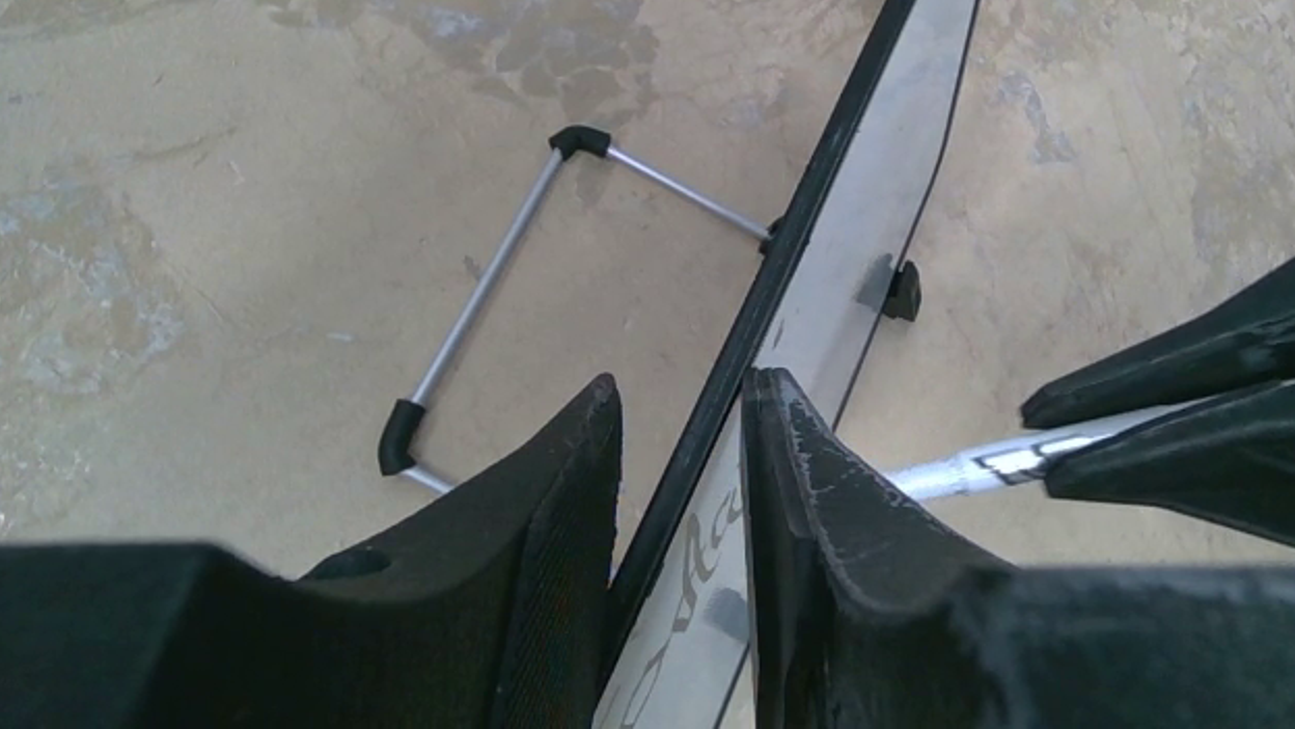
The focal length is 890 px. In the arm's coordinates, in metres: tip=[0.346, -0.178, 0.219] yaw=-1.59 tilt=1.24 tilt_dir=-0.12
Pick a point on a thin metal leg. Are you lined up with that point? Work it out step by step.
Thin metal leg: pixel (665, 179)
Where the gripper would land if lowered straight down: (546, 501)
Offset right in the picture: about 0.038 m
Offset up in the picture: about 0.134 m
Picture right, in the arm's axes = (cos(yaw), sin(yaw)) = (cos(-1.59), sin(-1.59)) = (-0.019, -1.000)
Picture up, in the arm's axes = (-sin(yaw), cos(yaw)) = (1.000, -0.019)
Move = offset right * picture right + offset up * picture up = 0.038 * (-0.019, -1.000) + 0.134 * (1.000, -0.019) = (0.133, -0.041) m
Target = tip + move = (0.346, -0.178) + (0.133, -0.041) = (0.479, -0.219) m
Distance to move = sqrt(0.133^2 + (-0.041)^2) = 0.139 m
Lined up (within 0.02 m)? 0.139 >= 0.02, so no
